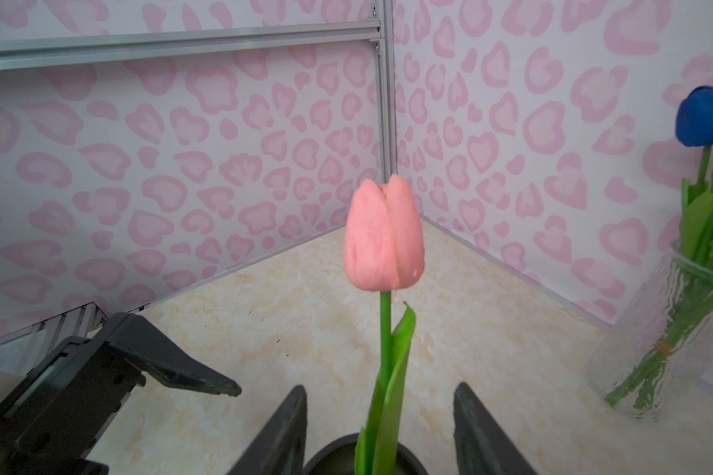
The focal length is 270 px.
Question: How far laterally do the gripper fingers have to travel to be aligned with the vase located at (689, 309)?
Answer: 29.2 centimetres to the right

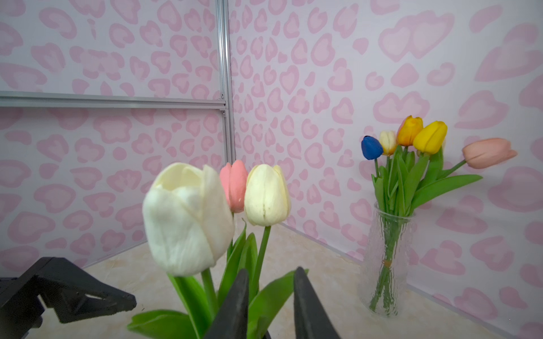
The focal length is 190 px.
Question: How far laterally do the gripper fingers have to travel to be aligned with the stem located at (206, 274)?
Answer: 3.7 centimetres to the left

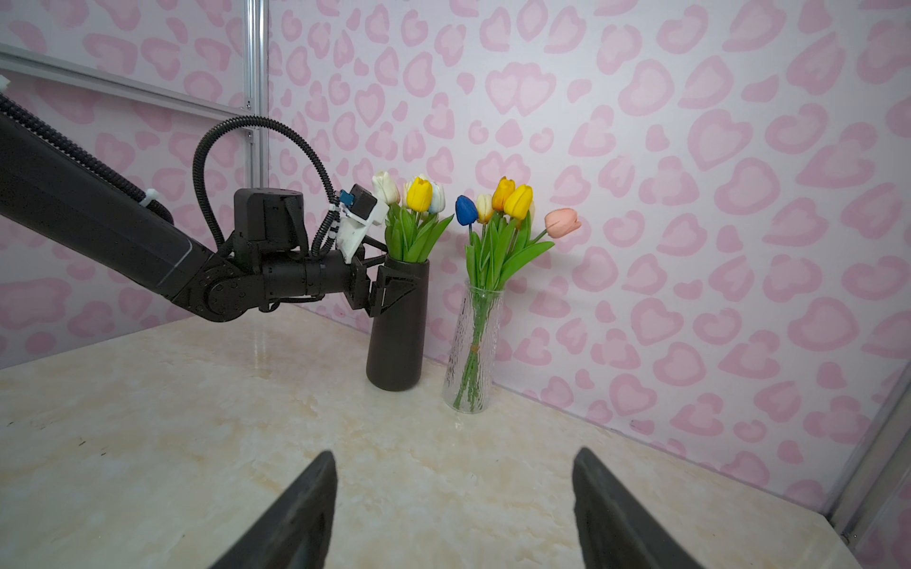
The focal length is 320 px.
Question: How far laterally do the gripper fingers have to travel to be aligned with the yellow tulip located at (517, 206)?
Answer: 9.2 centimetres to the right

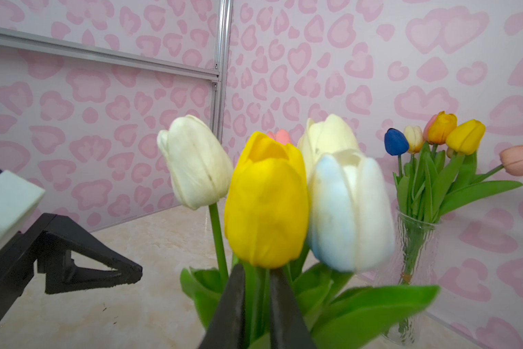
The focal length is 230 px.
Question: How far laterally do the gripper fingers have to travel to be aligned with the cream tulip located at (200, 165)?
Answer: 2.4 centimetres to the left

